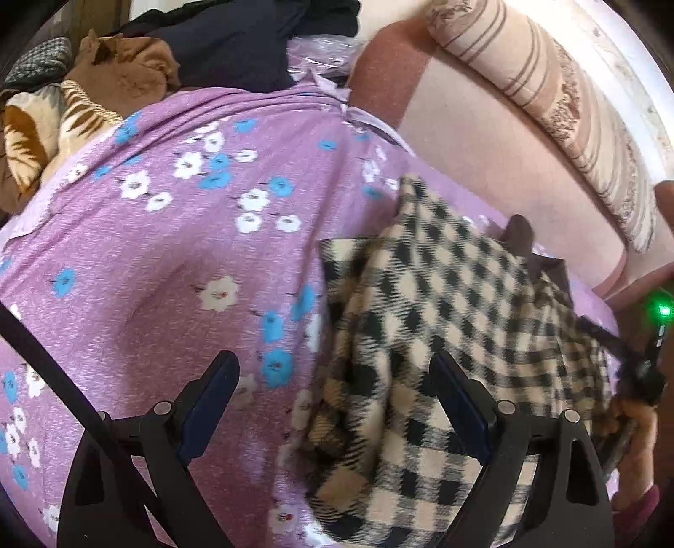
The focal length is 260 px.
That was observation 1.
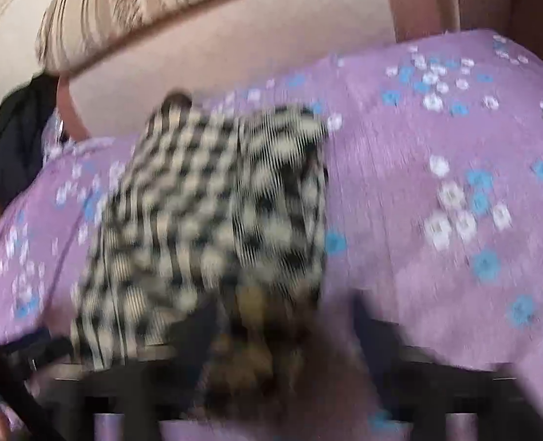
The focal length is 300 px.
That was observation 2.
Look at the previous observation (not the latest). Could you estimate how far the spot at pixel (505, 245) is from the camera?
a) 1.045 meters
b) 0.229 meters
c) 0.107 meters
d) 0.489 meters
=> b
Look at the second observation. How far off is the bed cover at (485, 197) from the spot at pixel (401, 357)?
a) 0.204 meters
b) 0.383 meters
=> a
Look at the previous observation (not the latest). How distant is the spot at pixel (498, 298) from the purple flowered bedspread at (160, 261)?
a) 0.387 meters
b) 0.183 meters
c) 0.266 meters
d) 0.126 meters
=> c
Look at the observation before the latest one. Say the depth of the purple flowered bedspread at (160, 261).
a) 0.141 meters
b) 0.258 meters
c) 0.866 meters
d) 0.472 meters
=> a
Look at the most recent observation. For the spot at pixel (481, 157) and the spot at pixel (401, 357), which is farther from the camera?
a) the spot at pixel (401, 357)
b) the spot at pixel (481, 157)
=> b
